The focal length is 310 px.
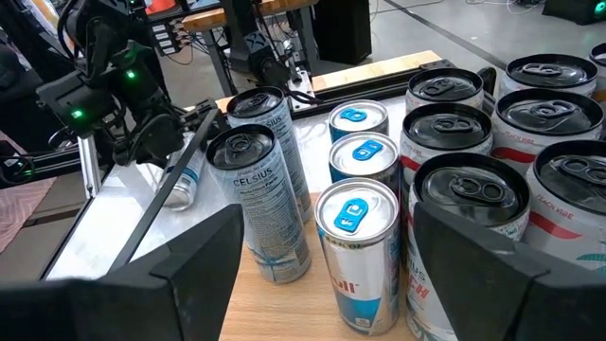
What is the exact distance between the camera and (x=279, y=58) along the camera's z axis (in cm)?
58.5

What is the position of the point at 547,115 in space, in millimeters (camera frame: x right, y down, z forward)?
(153, -34, 189)

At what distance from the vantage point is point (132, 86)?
0.407 metres

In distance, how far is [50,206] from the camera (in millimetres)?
2040

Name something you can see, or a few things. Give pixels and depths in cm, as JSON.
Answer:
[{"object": "cans", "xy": [355, 236], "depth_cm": 18.1}, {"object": "dark stand", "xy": [113, 95], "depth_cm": 41.5}]

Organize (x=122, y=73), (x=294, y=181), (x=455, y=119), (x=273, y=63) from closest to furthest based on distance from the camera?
(x=455, y=119), (x=294, y=181), (x=122, y=73), (x=273, y=63)

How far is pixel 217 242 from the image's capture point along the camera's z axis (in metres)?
0.079

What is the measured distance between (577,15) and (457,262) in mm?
3287

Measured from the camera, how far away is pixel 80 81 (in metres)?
0.389

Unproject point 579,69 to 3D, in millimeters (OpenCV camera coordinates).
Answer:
(199, -73, 219)

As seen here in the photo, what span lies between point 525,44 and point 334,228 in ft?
9.125

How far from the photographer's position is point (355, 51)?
254.4 centimetres

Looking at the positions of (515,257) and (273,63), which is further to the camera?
(273,63)

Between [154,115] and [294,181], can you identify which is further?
[154,115]

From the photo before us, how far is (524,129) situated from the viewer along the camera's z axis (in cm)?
18.5

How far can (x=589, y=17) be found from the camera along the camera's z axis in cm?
227.2

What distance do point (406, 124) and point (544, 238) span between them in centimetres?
10.6

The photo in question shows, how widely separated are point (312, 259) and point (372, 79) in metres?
0.452
